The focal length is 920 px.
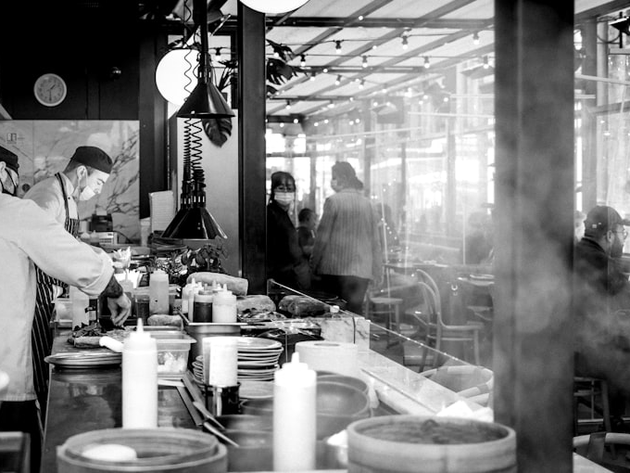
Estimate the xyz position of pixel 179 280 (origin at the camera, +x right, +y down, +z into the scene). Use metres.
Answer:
(-0.84, 0.27, 5.70)

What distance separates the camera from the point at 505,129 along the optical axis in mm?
1771

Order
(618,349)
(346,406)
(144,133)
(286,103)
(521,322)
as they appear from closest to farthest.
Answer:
(521,322) < (346,406) < (618,349) < (144,133) < (286,103)

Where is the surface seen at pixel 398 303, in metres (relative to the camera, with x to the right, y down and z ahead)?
(0.97, 0.78, 10.61)

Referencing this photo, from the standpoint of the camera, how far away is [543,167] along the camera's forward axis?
173 centimetres

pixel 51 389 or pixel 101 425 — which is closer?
pixel 101 425

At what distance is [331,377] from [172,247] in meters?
5.30

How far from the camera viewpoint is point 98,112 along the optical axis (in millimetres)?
10776

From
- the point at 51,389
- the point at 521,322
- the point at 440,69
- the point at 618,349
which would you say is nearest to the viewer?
the point at 521,322

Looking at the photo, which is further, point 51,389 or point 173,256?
point 173,256

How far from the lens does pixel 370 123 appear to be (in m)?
20.8

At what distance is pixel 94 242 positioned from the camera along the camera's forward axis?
358 inches

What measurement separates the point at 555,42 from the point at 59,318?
10.8 ft

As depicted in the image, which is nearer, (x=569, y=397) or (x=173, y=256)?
(x=569, y=397)

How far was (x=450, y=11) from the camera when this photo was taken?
10664 mm

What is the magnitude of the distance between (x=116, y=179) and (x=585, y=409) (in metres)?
6.10

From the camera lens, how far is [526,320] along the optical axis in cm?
173

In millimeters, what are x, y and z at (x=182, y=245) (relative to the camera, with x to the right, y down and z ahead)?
(-1133, 75, 7807)

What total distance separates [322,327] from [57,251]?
1.22 metres

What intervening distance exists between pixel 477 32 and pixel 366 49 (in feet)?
7.07

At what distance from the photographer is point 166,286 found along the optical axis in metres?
4.53

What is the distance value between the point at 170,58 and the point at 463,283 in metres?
3.82

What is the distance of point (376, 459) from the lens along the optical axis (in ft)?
4.85
